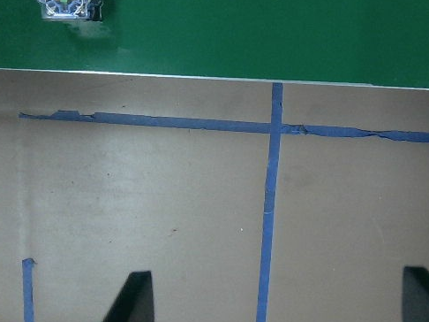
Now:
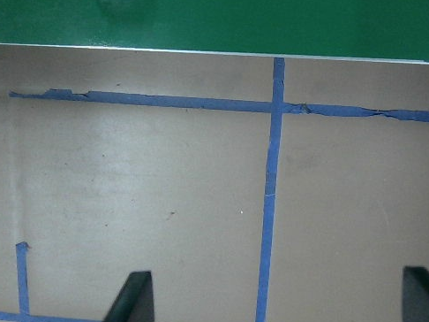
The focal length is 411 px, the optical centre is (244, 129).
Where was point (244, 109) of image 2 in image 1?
[244, 130]
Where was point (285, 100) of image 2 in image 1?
[283, 121]
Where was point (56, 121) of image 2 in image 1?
[63, 141]
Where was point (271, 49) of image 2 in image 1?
[269, 75]
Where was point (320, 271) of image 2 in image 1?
[318, 286]
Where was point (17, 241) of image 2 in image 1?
[23, 257]
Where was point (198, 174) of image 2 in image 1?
[199, 192]
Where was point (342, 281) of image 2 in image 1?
[340, 297]
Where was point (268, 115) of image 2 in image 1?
[267, 135]
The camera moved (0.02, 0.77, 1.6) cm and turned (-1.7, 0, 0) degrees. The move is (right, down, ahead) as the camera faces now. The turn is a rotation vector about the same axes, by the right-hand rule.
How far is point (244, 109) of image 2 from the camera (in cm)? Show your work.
In image 1: (244, 130)
Lens distortion: small
Corrected for the turn = (244, 130) rotated by (1.7, 0, 0) degrees = (244, 118)
Disparity in y = 118 − 109 = 9 px, too small to triangulate
Estimated depth ≈ 37.8 cm
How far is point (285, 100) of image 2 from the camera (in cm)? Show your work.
In image 1: (283, 121)
Lens distortion: small
Corrected for the turn = (283, 121) rotated by (1.7, 0, 0) degrees = (283, 109)
Disparity in y = 109 − 100 = 9 px, too small to triangulate
Estimated depth ≈ 37.5 cm
